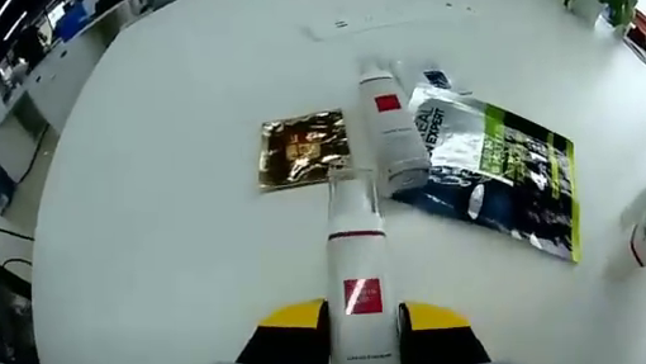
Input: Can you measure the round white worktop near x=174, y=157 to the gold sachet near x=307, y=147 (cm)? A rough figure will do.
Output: 12 centimetres
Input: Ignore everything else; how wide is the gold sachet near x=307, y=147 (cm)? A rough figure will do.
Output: 7 centimetres
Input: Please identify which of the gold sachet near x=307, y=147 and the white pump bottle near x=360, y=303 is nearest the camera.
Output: the white pump bottle
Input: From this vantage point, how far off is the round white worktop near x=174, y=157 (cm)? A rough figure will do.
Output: 19 centimetres
